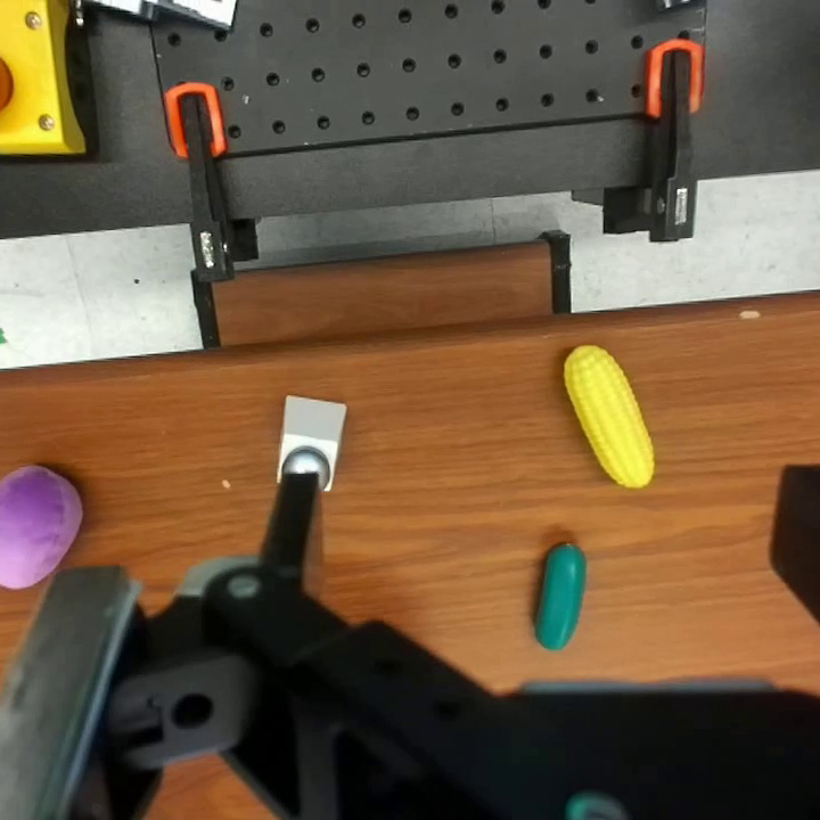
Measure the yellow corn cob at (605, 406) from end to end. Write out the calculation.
Actual size ≈ 8.5 cm
Edges: (581, 347), (640, 487)
Size in the image = √((640 - 581)² + (487 - 347)²) = 152 px
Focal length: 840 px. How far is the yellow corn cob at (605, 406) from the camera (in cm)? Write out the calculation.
Distance from the camera = focal length · actual size / size in the image = 840 · 8.5 / 152 = 47.0 cm
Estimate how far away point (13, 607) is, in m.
0.53
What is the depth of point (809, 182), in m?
1.24
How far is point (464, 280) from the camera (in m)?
1.05
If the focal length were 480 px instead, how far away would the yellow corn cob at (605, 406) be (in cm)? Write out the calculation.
Distance from the camera = focal length · actual size / size in the image = 480 · 8.5 / 152 = 26.8 cm
